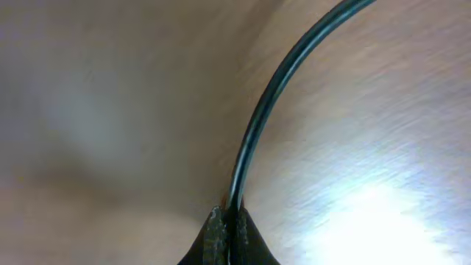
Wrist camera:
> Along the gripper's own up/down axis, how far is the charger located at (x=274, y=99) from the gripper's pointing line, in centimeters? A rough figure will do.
Up: 5 cm
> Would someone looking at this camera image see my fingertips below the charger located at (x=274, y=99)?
Yes
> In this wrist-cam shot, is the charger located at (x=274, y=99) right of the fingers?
Yes
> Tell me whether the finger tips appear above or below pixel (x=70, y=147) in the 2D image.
Below
